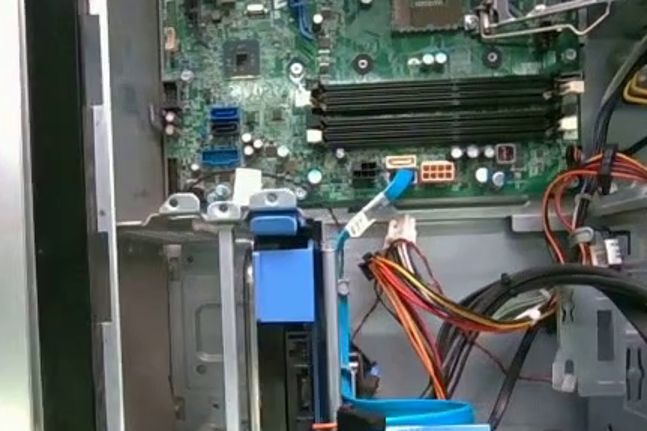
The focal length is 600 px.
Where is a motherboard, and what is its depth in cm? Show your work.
Pixel: (335, 62)
Edges: (164, 63), (580, 63)
Span in pixels = 580 - 164 = 416 px
True span ≈ 24.8 cm
Distance = focal length · true span / span in pixels = 600 · 24.8 / 416 = 35.8 cm
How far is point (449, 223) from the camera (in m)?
0.362
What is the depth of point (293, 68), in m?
0.357
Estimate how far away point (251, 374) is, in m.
0.226
